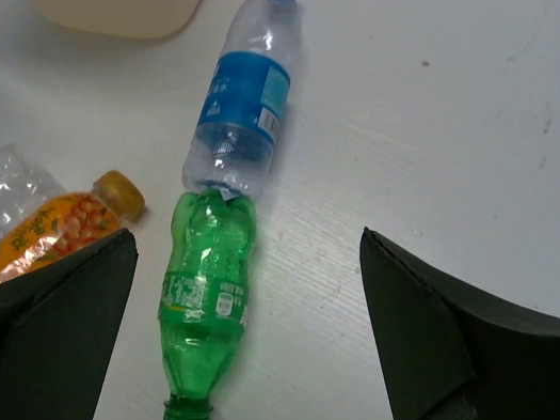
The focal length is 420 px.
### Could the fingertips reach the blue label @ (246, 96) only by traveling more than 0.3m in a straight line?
Nope

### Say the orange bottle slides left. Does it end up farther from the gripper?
Yep

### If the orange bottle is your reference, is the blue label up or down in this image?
Up

